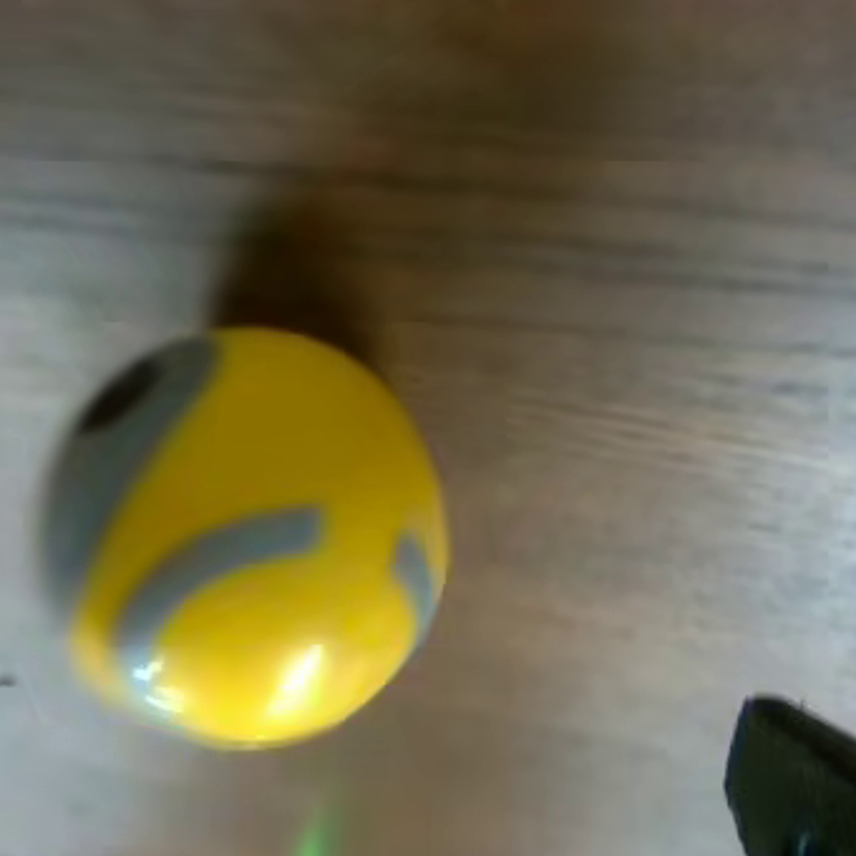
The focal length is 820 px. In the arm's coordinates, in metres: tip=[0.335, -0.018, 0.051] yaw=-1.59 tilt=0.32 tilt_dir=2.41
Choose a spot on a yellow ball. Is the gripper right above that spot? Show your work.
Yellow ball: pixel (247, 524)
Going straight down, the gripper lands at: (357, 670)
Gap right in the image ≈ -0.014 m
Gap up in the image ≈ 0.019 m
Image right, in the arm's axes = (cos(yaw), sin(yaw)) = (cos(-1.59), sin(-1.59)) = (-0.019, -1.000)
Image up, in the arm's axes = (-sin(yaw), cos(yaw)) = (1.000, -0.019)
Move = gap right × image right + gap up × image up = -0.014 × (-0.019, -1.000) + 0.019 × (1.000, -0.019) = (0.019, 0.014) m
Target = tip + move = (0.335, -0.018) + (0.019, 0.014) = (0.354, -0.004) m
Length of the move = √(0.019² + 0.014²) = 0.024 m
Lined up (within 0.02 m)? 0.024 ≥ 0.02, so no
